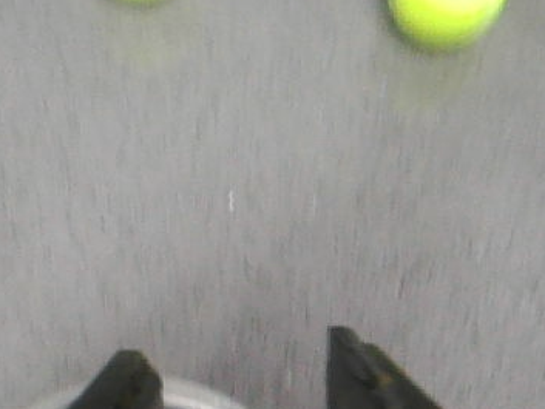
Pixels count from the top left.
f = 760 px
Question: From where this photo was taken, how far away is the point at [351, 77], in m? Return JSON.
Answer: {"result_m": 0.449}

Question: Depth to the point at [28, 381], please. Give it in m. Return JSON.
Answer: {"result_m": 0.353}

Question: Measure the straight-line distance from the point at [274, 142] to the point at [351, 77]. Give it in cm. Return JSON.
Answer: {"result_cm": 6.5}

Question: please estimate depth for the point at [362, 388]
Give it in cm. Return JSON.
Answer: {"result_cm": 10.8}

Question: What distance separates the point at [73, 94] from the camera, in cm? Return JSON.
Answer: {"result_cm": 43.3}

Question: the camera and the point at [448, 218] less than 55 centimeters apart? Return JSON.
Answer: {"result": true}

